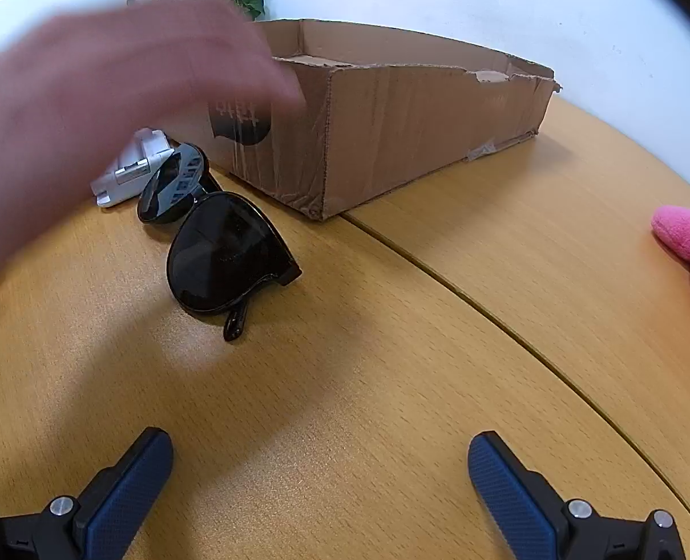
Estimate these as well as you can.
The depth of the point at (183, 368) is 0.13 m.
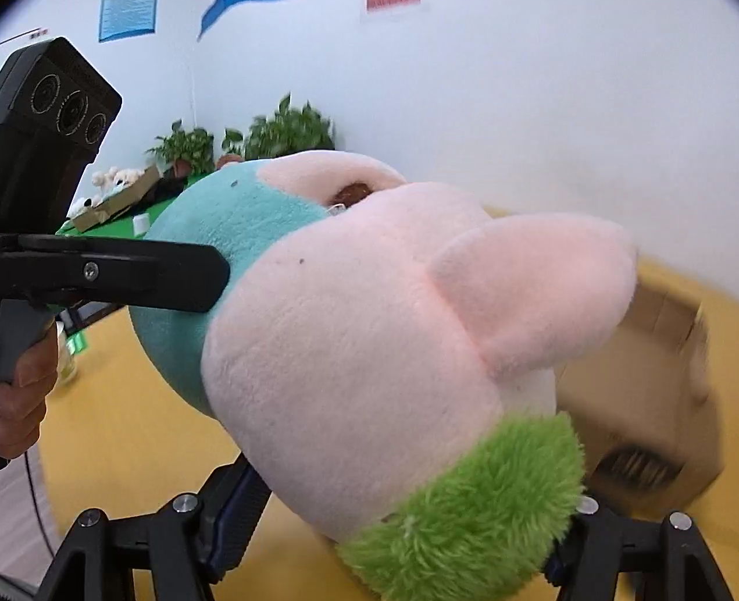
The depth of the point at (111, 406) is 0.34 m.
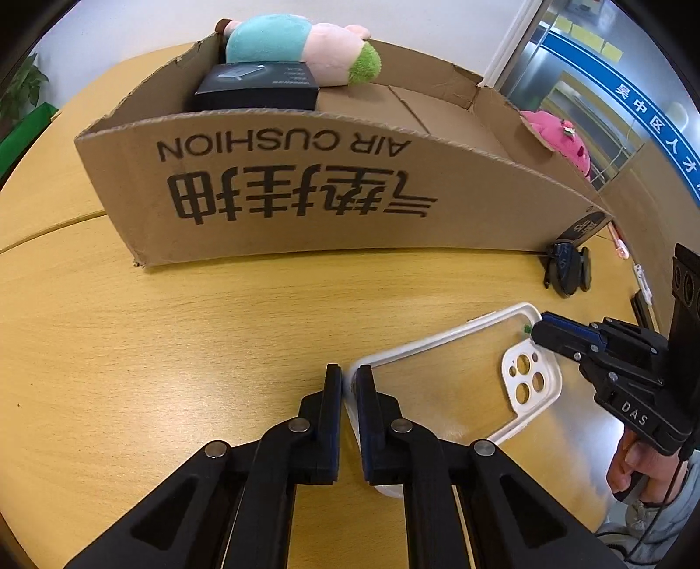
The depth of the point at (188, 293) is 0.13 m.
